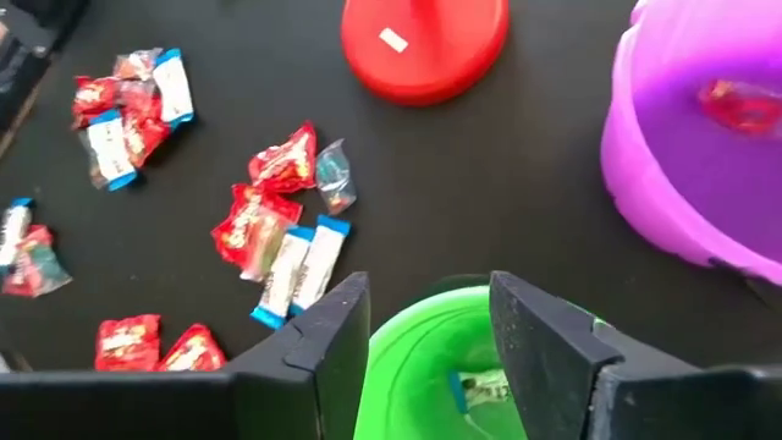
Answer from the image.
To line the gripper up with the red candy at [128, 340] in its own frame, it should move 0.29m left and 0.21m down.
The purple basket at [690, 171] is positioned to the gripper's right.
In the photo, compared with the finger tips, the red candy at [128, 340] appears lower.
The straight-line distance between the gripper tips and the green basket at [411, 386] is 0.20m.
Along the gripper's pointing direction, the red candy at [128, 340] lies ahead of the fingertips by 0.24m.
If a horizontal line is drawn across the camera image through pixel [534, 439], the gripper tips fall above it.
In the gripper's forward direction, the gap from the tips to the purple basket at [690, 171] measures 0.18m.
